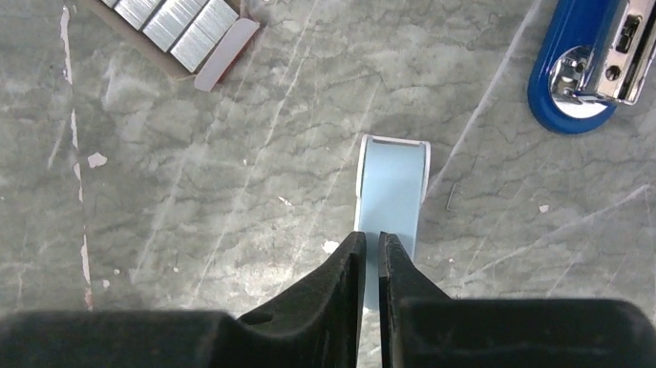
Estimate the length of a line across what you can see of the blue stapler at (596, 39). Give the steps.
Physical size: about 4.1 cm
Edge pixels: (551, 23), (651, 60)
Apparent size = sqrt((651 - 551)^2 + (60 - 23)^2) = 107 px
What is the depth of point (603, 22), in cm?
14.8
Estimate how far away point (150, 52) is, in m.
0.17
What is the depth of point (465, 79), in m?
0.17
